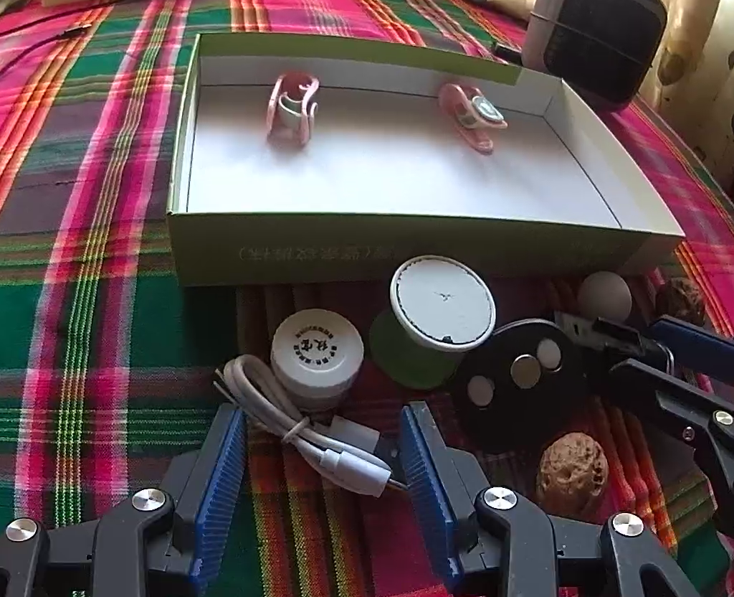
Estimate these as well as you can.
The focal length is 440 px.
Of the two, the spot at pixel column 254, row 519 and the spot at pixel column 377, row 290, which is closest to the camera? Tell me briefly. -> It's the spot at pixel column 254, row 519.
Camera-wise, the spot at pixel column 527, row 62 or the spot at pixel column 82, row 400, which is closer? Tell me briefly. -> The spot at pixel column 82, row 400 is the nearer one.
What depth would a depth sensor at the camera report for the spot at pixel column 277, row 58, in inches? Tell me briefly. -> Maybe 8.5 inches.
